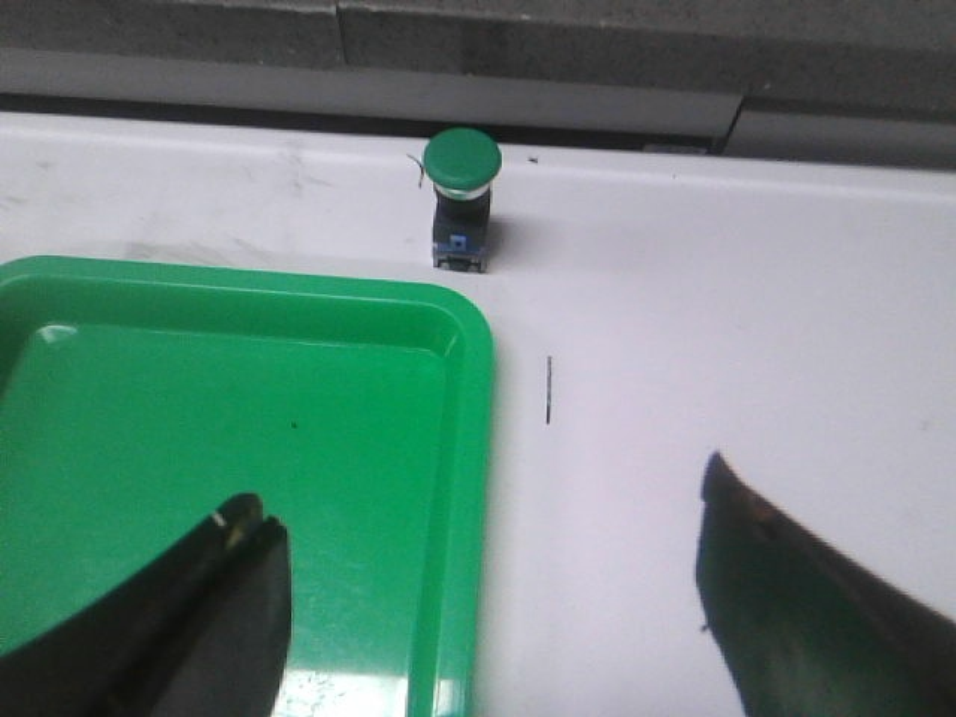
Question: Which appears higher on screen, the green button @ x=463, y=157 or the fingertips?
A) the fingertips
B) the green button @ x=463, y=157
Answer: B

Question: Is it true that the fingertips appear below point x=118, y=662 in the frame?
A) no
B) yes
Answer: A

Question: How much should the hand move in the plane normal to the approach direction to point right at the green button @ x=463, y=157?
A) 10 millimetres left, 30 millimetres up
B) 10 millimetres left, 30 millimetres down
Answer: A

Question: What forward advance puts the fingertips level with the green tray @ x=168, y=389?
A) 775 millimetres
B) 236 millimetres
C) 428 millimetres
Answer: B

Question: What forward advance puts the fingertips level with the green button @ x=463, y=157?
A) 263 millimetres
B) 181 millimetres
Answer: A

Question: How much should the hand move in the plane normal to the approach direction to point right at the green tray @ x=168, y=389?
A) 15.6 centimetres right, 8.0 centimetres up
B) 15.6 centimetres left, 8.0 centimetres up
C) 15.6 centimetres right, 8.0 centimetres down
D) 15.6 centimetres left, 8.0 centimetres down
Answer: D

